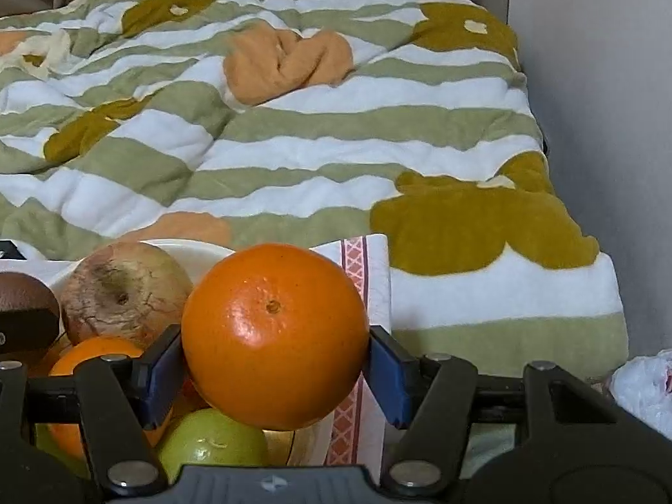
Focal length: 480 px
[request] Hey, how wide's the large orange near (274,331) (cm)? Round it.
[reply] 5
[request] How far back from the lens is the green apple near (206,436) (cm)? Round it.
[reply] 19
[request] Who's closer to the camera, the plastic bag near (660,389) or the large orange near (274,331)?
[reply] large orange
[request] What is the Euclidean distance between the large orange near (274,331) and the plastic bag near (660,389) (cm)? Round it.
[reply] 59
